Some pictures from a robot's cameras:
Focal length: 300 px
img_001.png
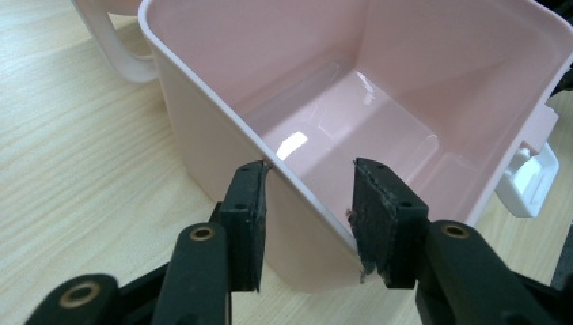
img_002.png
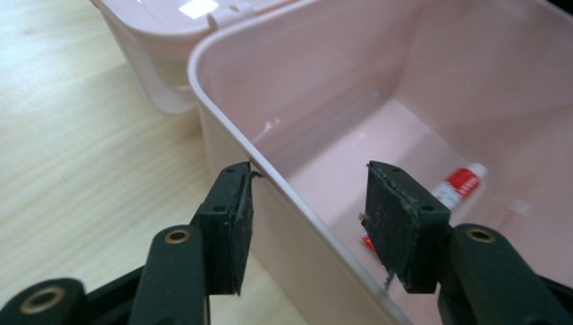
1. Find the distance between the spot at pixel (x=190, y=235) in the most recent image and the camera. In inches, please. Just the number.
2.6
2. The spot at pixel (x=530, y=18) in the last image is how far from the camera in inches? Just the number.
7.7
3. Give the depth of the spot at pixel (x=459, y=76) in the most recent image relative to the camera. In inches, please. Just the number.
9.6
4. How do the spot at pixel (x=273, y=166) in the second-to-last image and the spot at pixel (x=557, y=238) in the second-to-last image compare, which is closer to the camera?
spot at pixel (x=273, y=166) in the second-to-last image
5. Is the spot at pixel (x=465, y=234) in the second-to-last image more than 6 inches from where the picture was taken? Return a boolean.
False
